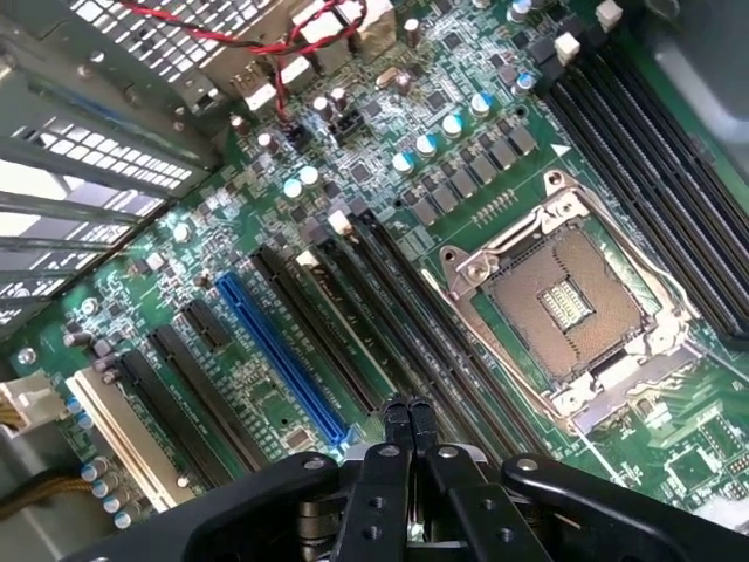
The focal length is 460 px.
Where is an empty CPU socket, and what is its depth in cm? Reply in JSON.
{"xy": [567, 300], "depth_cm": 20.0}
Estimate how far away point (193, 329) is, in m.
0.22
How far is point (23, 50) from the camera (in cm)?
11.0
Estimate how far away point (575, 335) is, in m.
0.20
